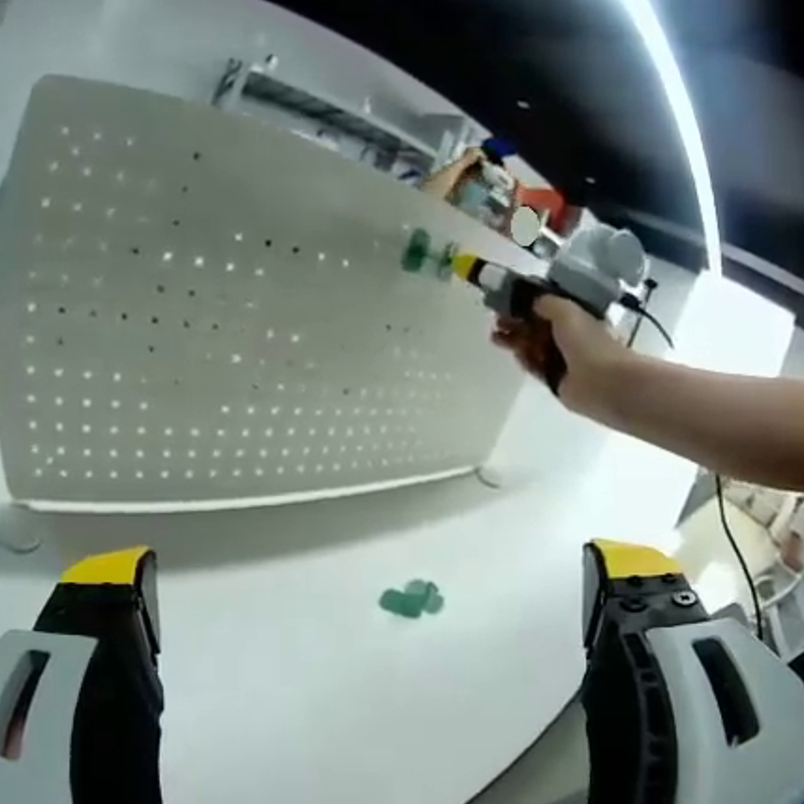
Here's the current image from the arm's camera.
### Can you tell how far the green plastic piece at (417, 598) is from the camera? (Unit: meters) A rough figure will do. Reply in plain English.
Depth: 0.35 m.

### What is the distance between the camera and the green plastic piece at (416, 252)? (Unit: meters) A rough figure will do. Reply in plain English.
Around 0.39 m.

